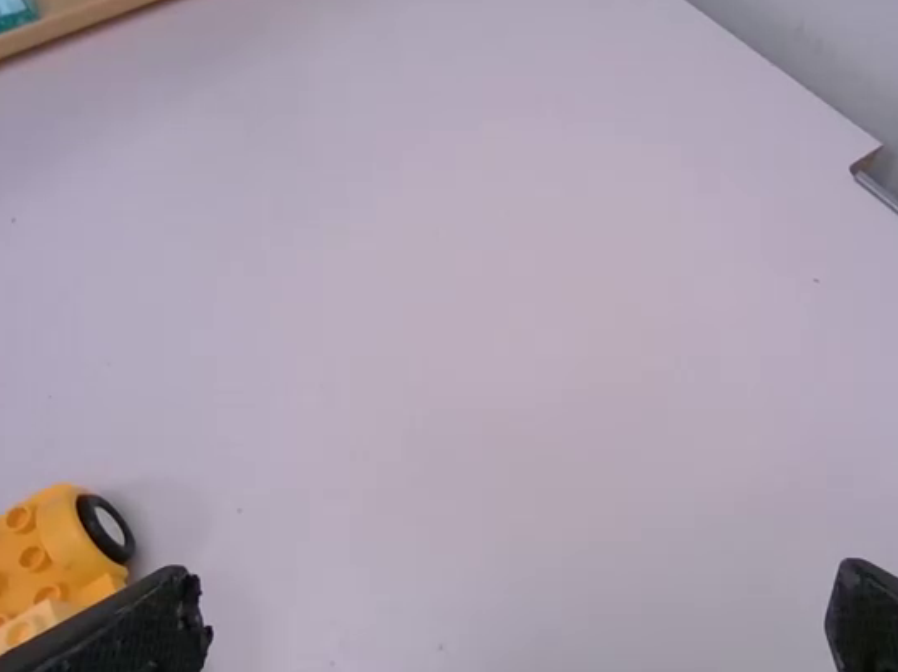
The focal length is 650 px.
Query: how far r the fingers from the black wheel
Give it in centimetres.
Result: Approx. 19.5 centimeters.
